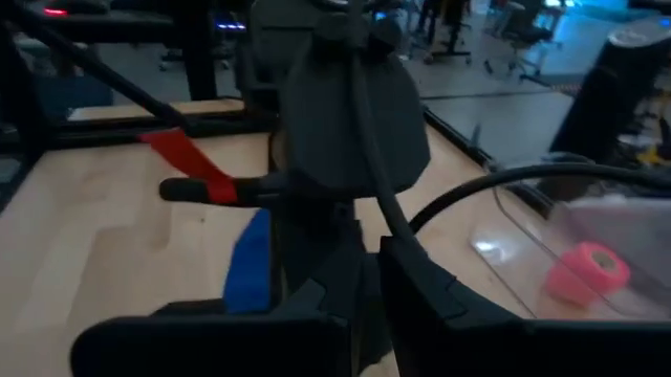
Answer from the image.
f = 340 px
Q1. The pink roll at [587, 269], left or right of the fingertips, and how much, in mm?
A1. right 248 mm

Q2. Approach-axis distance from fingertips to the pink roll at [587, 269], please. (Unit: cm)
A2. roughly 20.3 cm

